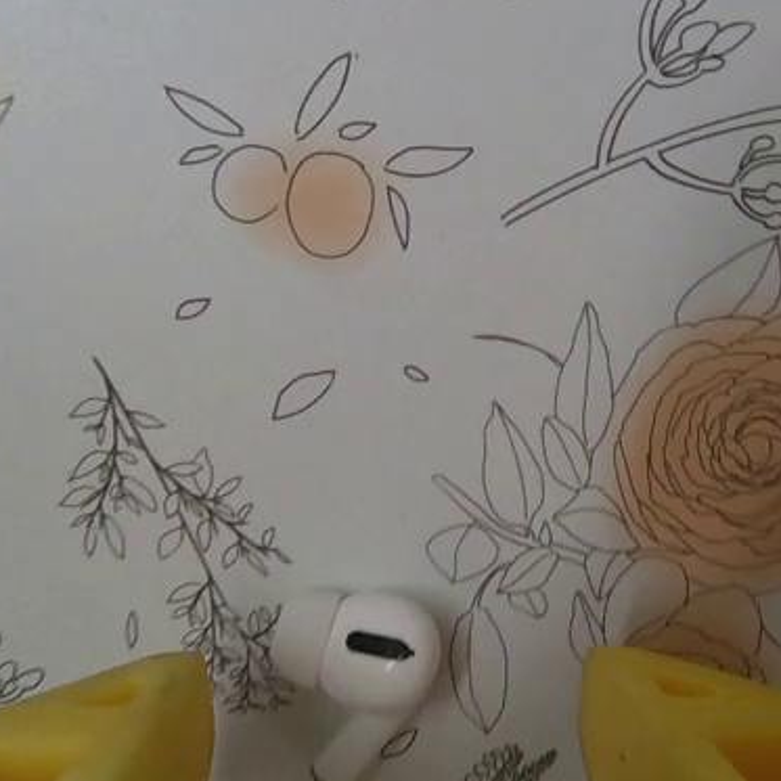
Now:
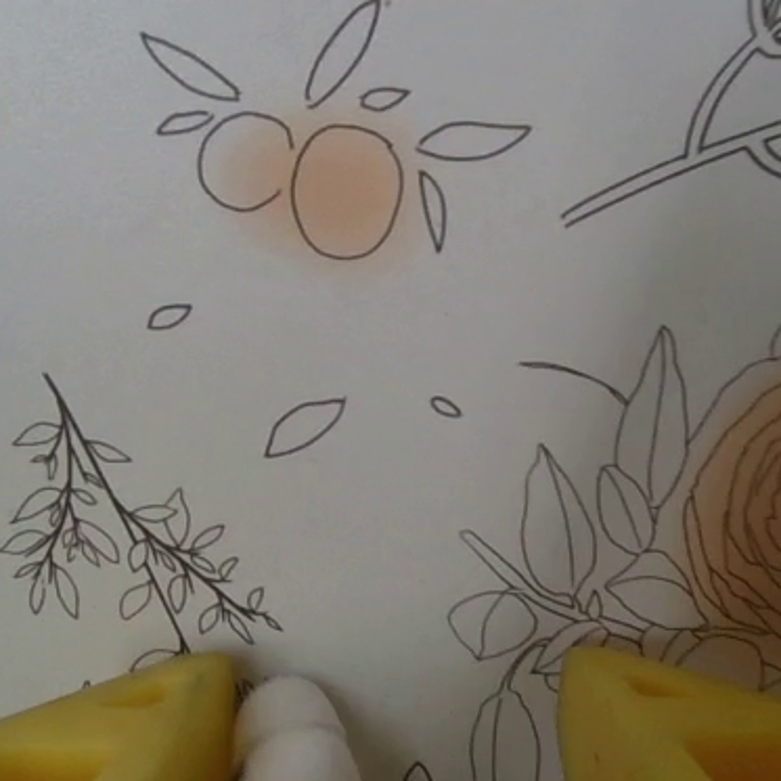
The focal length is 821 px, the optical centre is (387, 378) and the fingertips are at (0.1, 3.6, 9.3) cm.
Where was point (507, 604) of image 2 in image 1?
[474, 535]
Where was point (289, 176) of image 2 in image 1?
[285, 194]
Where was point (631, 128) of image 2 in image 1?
[552, 147]
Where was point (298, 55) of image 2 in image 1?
[288, 99]
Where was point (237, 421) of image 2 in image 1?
[249, 391]
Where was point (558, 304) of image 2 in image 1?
[501, 288]
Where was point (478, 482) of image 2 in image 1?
[445, 434]
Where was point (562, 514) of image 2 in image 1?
[514, 458]
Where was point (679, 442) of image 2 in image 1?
[606, 396]
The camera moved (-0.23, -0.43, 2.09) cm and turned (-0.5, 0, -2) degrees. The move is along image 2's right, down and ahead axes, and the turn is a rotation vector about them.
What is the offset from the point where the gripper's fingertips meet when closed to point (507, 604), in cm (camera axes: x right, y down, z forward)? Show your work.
Match in image 1: (474, 535)
Lens distortion: small
Without the rotation = (474, 535) rotated by (0.5, 0, 2) degrees = (468, 531)
Parallax in y = 531 - 604 = -73 px
Pixels from centre = 531 - 378 = 153 px
Depth = (focal length * move down - pixels from centre * move ahead) / parallax = (821 * (-0.43) - 153 * 2.09) / (-73) = (-353.03 - 319.77) / (-73) = -672.8 / (-73) = 9.2 cm
Right of the camera = (x - centre x) * depth / focal length = (507 - 387) * 9.2 / 821 = 1.3 cm
Down from the camera = (y - centre y) * depth / focal length = (604 - 378) * 9.2 / 821 = 2.5 cm
From the fingertips = (right, down, depth) - fingertips = (1.3, 2.5, 9.2) - (0.1, 3.6, 9.3) = (1.2, -1.1, -0.1) cm
Is that point where the fingertips would close? yes
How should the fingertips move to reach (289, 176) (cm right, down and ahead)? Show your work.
Match in image 1: (285, 194)
Lens distortion: small
Without the rotation = (285, 194) rotated by (0.5, 0, 2) degrees = (291, 183)
Parallax in y = 183 - 176 = 7 px, too small to triangulate
Depth: about 7.9 cm
Right of the camera = (x - centre x) * depth / focal length = (289 - 387) * 7.9 / 821 = -0.9 cm
Down from the camera = (y - centre y) * depth / focal length = (176 - 378) * 7.9 / 821 = -1.9 cm
From the fingertips = (right, down, depth) - fingertips = (-0.9, -1.9, 7.9) - (0.1, 3.6, 9.3) = (-1.0, -5.5, -1.4) cm
Is that point where the fingertips would close? no
